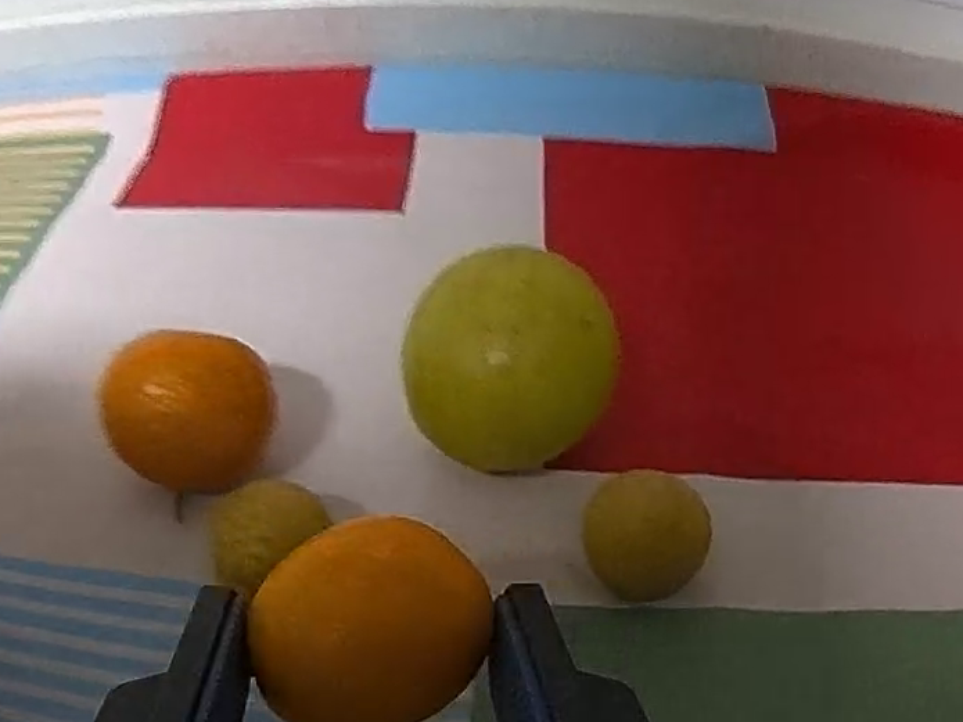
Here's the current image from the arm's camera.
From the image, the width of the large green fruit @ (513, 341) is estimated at 47 mm.
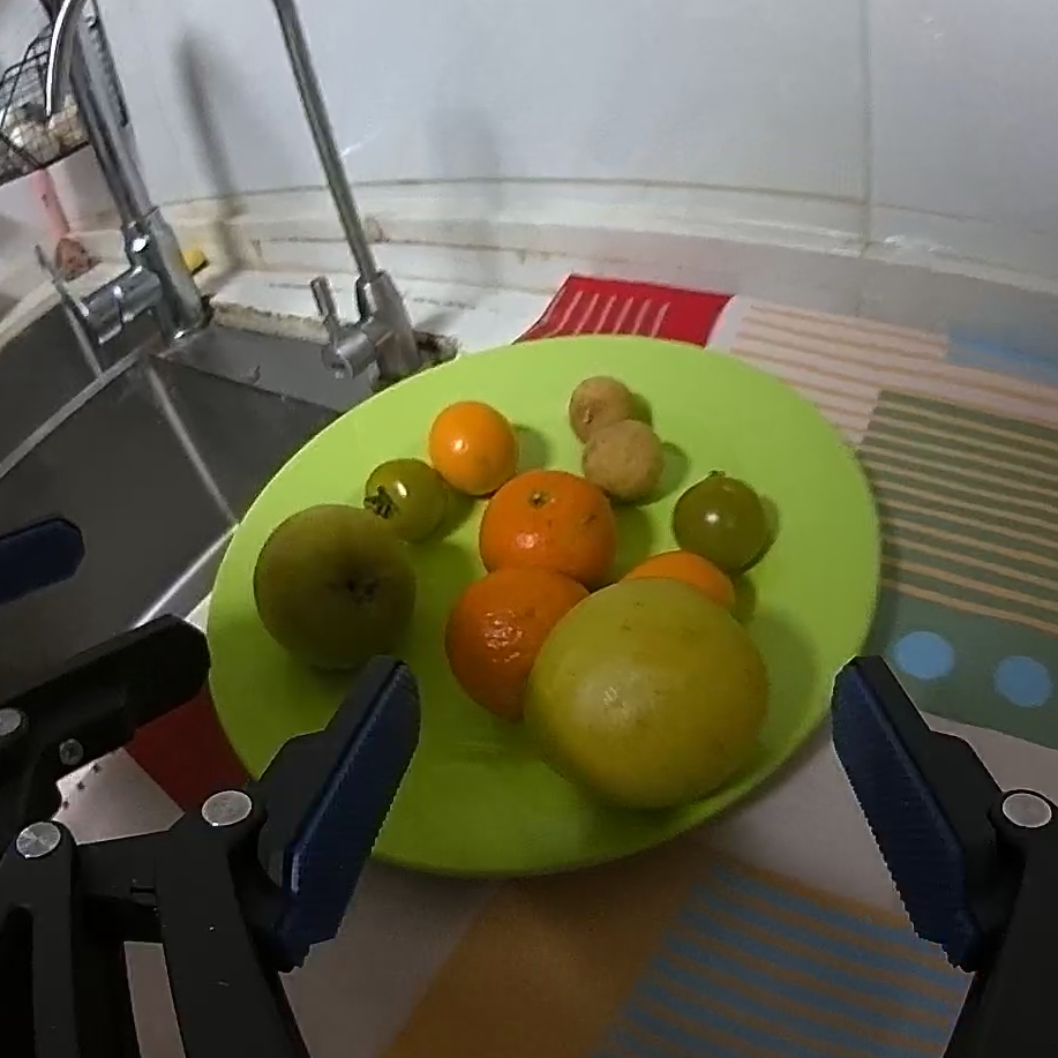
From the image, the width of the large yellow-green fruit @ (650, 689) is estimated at 49 mm.
